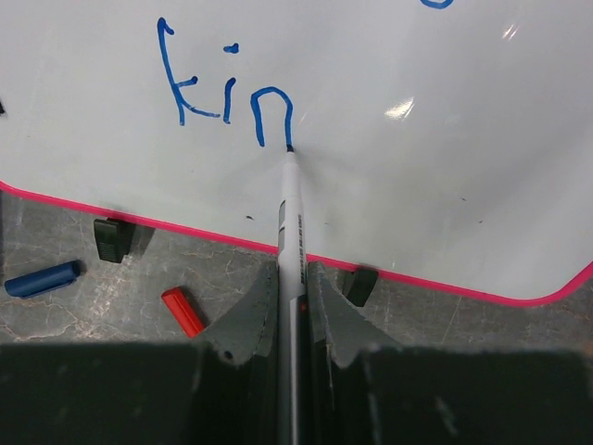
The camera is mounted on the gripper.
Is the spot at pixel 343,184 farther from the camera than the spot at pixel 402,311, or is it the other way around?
the spot at pixel 402,311

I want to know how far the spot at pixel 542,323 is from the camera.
Its depth is about 27.8 centimetres.

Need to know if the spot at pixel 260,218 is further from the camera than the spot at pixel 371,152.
yes

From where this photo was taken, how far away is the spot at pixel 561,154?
Maybe 16.7 centimetres.

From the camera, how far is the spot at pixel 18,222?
That's 25.5 centimetres.

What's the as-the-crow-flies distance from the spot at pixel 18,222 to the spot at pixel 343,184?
Roughly 20.9 centimetres in a straight line.

